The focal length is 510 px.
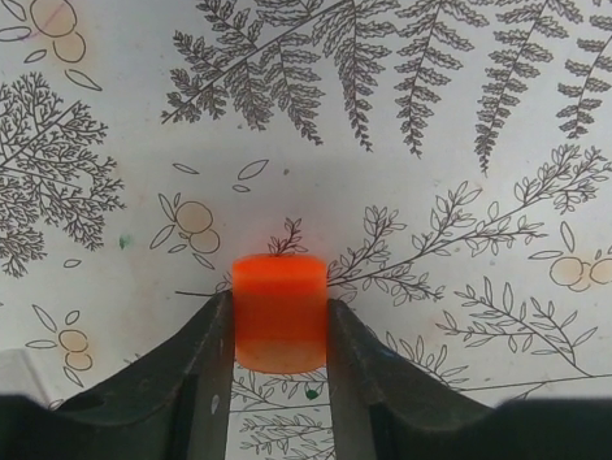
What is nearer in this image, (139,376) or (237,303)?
(139,376)

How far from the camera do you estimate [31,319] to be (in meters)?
0.156

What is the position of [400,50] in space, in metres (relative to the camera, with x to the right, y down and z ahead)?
(0.022, -0.042, 0.122)

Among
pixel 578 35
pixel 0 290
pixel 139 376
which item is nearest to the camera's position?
pixel 139 376

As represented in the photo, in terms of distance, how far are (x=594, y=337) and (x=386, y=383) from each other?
10.0 centimetres

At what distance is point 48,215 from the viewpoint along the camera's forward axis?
0.464ft

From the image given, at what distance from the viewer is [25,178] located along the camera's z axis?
137 mm

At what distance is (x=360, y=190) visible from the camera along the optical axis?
0.136 metres

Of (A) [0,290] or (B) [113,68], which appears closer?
(B) [113,68]

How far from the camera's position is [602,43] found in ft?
0.396

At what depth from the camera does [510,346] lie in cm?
15.5

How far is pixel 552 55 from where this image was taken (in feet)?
0.400

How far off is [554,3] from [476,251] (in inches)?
2.47

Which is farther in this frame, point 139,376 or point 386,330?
point 386,330

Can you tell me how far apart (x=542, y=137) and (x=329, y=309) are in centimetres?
7.0

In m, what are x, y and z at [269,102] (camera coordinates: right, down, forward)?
(-0.009, -0.032, 0.128)

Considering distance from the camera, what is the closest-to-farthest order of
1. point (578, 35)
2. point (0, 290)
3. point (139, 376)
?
1. point (139, 376)
2. point (578, 35)
3. point (0, 290)

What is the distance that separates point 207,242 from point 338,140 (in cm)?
4.6

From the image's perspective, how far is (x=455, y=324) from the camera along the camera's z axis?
15.2cm

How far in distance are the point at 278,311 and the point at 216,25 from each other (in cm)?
7.4

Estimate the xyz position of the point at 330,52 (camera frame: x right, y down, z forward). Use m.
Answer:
(0.006, -0.042, 0.123)

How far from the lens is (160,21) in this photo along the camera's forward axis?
121mm

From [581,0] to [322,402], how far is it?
0.106m
